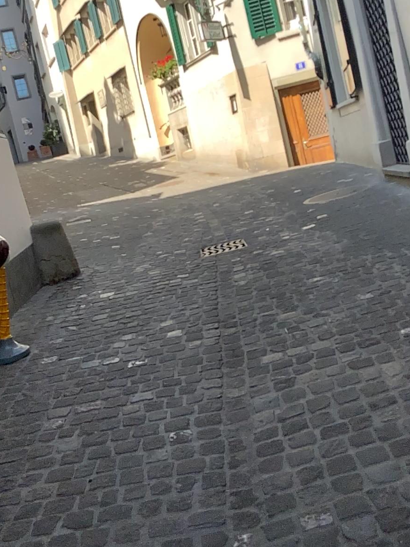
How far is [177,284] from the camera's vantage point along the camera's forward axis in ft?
16.2

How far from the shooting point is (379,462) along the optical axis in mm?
2286

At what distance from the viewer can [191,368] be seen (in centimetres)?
341

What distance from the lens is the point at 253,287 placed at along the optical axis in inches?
175

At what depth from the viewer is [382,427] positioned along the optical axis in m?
2.47

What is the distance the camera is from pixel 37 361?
4.02 m

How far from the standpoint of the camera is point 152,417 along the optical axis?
300cm

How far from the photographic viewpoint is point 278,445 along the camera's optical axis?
8.40ft

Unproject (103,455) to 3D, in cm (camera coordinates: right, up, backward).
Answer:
(-37, -66, -277)

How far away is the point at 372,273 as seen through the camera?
4101 mm
